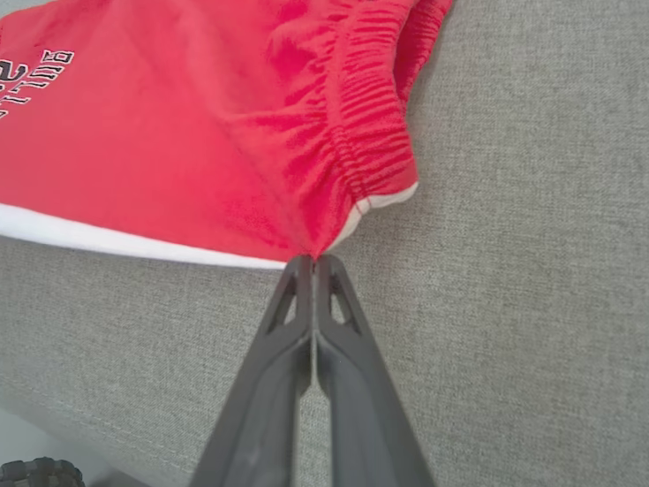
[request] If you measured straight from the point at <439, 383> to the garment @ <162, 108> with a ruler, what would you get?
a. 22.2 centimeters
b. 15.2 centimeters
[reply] b
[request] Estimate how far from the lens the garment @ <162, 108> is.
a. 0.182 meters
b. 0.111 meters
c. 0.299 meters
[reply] a
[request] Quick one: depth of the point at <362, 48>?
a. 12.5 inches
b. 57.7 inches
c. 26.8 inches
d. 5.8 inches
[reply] d
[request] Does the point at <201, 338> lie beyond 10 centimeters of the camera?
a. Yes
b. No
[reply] a
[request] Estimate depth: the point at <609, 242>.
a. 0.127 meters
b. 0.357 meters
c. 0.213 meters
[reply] a
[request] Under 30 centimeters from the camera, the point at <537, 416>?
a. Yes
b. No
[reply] a
